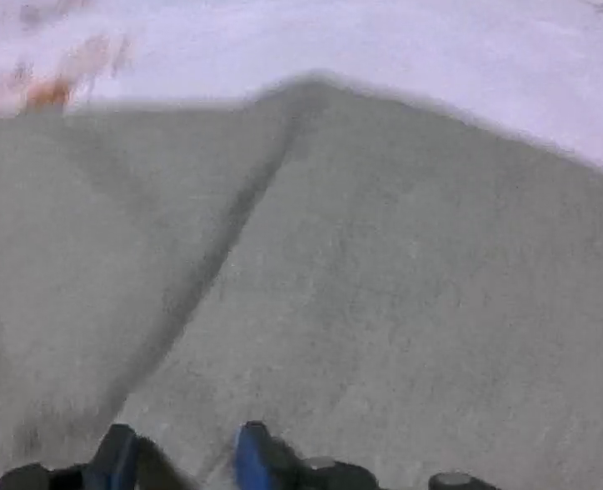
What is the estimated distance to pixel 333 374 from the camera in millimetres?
179

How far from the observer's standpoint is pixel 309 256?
208 millimetres

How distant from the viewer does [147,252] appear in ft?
0.754

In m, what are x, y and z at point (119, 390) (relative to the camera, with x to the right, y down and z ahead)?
(-0.051, 0.041, 0.167)

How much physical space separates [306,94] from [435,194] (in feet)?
0.332

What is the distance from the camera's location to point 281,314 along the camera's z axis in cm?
19.7

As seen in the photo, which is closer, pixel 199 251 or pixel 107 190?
pixel 199 251

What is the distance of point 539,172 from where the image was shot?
0.241m

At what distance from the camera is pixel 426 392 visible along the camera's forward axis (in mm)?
173

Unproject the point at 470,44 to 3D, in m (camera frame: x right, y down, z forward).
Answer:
(0.122, -0.140, 0.410)

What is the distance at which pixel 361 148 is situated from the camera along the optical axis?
0.875 ft

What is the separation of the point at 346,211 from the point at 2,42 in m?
0.538

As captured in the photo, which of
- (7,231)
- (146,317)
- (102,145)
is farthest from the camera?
(102,145)

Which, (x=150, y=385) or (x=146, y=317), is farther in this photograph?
(x=146, y=317)

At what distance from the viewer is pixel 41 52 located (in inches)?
21.05

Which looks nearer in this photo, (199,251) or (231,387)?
(231,387)

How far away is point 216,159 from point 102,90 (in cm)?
19.8

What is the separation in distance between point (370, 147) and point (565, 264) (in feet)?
0.328

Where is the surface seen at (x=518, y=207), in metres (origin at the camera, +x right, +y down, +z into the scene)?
(0.084, -0.015, 0.228)

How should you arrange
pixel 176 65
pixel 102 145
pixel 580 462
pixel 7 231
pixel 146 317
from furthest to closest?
pixel 176 65 > pixel 102 145 > pixel 7 231 > pixel 146 317 > pixel 580 462

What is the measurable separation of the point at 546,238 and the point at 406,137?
81 mm

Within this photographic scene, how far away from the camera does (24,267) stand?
23.0 cm

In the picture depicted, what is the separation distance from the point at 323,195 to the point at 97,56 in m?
0.344
